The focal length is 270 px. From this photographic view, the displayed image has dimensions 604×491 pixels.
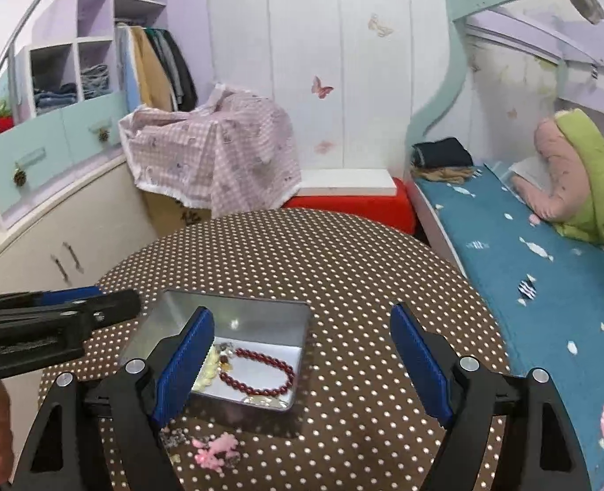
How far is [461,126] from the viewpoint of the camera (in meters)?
1.33

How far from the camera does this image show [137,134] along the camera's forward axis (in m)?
0.91

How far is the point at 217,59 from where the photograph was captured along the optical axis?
1283mm

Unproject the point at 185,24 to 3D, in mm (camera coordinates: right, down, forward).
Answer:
(-678, -1285, 1097)

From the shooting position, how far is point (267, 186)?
4.125 feet

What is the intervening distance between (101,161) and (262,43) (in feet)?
3.50

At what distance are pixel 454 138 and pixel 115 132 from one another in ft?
5.63

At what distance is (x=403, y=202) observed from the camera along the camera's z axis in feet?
4.33

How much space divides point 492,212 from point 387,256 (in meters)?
0.98

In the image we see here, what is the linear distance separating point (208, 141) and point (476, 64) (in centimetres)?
153.2

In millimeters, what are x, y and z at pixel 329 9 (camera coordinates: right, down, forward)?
(158, -1289, 1077)

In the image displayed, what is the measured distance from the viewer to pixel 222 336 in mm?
267

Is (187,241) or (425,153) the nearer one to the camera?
(187,241)

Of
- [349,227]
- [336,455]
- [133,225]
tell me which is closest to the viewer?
[336,455]

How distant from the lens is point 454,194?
1.15 meters

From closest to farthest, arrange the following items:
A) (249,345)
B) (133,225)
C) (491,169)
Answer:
1. (249,345)
2. (133,225)
3. (491,169)

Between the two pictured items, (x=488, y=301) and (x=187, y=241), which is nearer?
(x=187, y=241)

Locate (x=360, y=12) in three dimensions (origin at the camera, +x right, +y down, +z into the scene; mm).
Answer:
(324, -1270, 1065)

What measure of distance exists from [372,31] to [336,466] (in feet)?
5.55

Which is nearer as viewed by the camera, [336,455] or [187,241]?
[336,455]

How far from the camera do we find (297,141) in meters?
1.56

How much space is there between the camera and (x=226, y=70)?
132.4 cm

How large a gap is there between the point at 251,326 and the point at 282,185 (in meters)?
1.17
